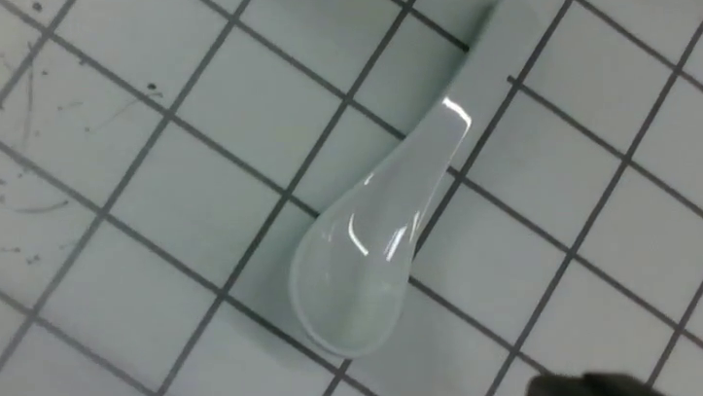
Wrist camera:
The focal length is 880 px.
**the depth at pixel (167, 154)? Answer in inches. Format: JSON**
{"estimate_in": 11.6}

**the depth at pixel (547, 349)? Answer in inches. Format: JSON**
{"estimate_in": 12.6}

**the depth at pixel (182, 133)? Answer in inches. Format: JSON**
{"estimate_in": 11.6}

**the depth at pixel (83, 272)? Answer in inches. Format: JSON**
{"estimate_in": 11.1}

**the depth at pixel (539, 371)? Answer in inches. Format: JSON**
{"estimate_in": 12.6}

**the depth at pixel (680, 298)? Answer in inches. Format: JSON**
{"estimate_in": 13.3}

